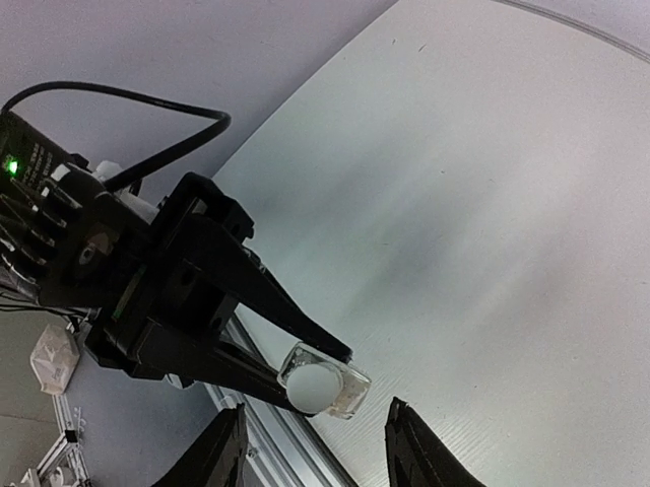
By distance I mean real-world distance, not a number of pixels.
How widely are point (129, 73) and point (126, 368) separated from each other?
0.486 metres

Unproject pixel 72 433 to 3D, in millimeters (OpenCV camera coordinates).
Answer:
(-529, 409, 550)

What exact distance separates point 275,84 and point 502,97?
395 mm

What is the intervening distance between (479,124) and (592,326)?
28.7 cm

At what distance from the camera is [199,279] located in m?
0.151

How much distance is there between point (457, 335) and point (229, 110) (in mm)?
513

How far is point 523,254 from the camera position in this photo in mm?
334

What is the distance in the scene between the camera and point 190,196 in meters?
0.154

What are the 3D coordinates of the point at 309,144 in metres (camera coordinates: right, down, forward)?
(-0.013, -0.157, 0.536)

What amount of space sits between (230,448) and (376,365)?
0.308 metres

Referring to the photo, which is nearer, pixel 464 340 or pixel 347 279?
pixel 464 340

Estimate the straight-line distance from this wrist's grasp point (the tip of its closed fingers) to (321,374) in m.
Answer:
0.030

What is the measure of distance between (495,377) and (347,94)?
0.468 m

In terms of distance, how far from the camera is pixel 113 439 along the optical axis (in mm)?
497

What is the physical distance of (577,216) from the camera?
12.43 inches

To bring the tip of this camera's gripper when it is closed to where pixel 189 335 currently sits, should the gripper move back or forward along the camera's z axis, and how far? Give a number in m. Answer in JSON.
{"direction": "forward", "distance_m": 0.038}

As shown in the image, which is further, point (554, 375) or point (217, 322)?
point (554, 375)

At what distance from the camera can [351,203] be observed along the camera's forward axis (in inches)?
18.04

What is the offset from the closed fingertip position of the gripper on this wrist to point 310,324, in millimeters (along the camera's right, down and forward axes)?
(-5, -20, 41)

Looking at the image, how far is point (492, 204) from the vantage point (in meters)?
0.370

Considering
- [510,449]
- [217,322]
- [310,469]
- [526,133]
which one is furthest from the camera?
[526,133]

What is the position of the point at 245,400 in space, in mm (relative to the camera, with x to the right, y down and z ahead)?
(-92, 198, 409)

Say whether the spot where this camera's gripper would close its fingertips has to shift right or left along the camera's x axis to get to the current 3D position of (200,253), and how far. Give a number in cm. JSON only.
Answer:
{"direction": "left", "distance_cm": 5.0}

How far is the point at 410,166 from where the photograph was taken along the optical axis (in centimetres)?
43.8

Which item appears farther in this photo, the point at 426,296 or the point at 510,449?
the point at 426,296

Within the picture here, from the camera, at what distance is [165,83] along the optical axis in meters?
0.486

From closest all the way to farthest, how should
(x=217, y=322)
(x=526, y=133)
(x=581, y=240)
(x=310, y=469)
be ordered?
(x=217, y=322), (x=581, y=240), (x=310, y=469), (x=526, y=133)
